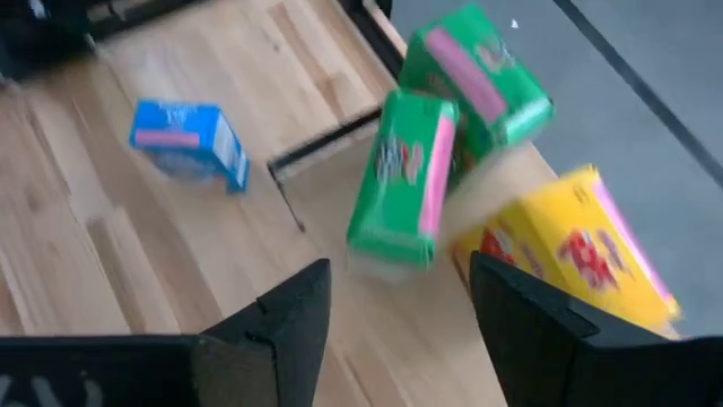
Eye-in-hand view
The surface at column 581, row 152 appears at a camera distance of 136.9 centimetres.
When the surface at column 618, row 103 and the surface at column 669, row 262 are compared by distance to the camera, the closer is the surface at column 669, row 262.
The range offset of the surface at column 423, row 109 beyond the surface at column 503, row 267 is 6.9 centimetres.
The depth at the surface at column 292, row 55 is 48.9 centimetres.
The depth of the surface at column 137, row 215 is 41.4 centimetres.
The real-world distance between the surface at column 581, row 152 and the surface at column 292, row 55 is approximately 126.1 centimetres.
From the surface at column 423, row 109 to the surface at column 618, row 103 it is 165.7 centimetres.
